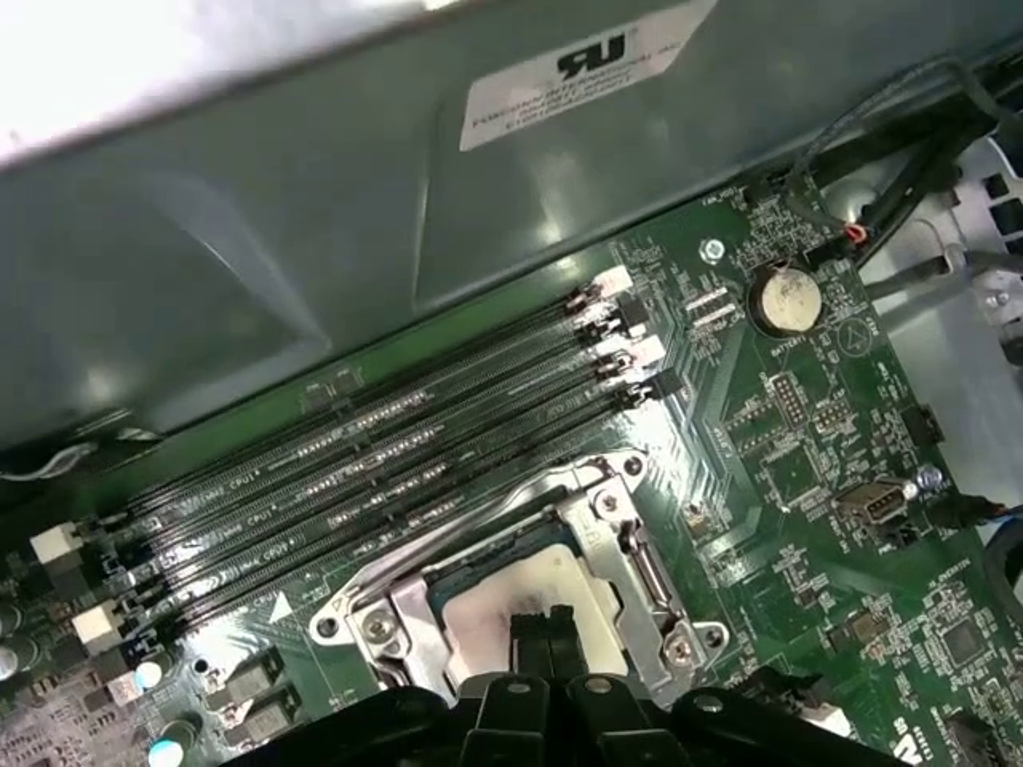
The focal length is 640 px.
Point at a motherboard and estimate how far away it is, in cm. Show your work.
Pixel: (694, 379)
Edges: (67, 478), (952, 476)
Span in the image = √((952 - 67)² + (478 - 476)²) = 885 px
Physical span ≈ 25.6 cm
Distance = focal length × physical span / span in the image = 640 × 25.6 / 885 = 18.5 cm
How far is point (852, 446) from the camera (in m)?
0.197
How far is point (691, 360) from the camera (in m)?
0.189
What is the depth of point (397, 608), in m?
0.165
